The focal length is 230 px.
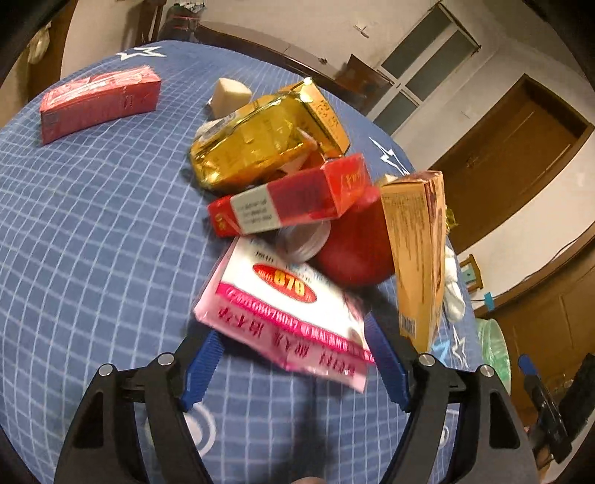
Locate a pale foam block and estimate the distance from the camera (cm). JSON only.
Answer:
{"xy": [230, 95], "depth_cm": 18.4}

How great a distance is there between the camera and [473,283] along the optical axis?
1.133 metres

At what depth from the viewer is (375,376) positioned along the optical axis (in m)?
0.143

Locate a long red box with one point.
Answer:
(98, 102)

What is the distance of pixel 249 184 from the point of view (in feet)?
0.452

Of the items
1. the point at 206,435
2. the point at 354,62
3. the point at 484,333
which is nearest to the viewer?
the point at 206,435

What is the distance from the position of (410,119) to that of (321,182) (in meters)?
2.524

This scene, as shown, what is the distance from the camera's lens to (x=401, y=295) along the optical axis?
13.1cm

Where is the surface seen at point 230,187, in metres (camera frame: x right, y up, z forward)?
(-0.044, 0.043, 0.140)

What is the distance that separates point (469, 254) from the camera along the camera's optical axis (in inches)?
49.23

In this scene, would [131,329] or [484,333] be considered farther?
[484,333]

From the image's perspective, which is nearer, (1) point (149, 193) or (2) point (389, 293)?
(1) point (149, 193)

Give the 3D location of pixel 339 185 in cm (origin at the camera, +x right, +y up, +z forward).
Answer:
(1.8, 3.0, 9.5)

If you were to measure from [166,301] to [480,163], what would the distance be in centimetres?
225.6

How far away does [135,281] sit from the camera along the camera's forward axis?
0.100 m

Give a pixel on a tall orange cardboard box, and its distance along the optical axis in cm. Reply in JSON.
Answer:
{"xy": [418, 257], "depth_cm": 11.7}

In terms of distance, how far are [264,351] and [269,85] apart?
1.437 ft

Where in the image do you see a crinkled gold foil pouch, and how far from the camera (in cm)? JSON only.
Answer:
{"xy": [256, 141], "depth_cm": 12.0}

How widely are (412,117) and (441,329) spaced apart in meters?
2.441

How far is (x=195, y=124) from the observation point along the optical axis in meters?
0.187

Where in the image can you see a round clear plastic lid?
(303,238)

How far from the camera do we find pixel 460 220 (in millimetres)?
1540
